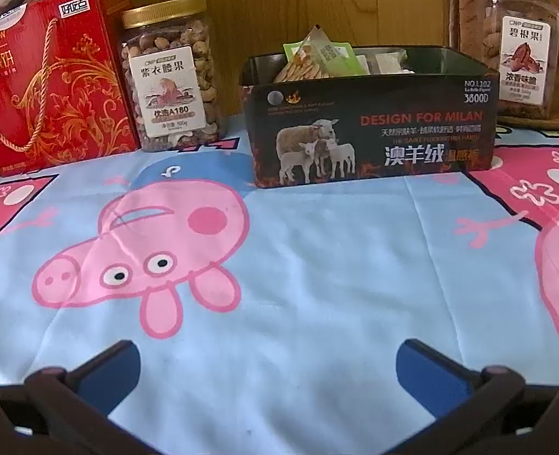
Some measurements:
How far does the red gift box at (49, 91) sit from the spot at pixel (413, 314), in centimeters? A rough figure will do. 41 centimeters
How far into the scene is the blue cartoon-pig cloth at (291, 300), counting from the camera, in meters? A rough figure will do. 0.22 meters
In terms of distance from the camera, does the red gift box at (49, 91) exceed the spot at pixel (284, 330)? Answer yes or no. yes
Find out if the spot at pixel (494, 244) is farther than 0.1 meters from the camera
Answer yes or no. yes
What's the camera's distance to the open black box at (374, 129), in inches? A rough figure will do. 11 inches
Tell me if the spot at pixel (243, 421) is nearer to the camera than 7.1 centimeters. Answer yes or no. no
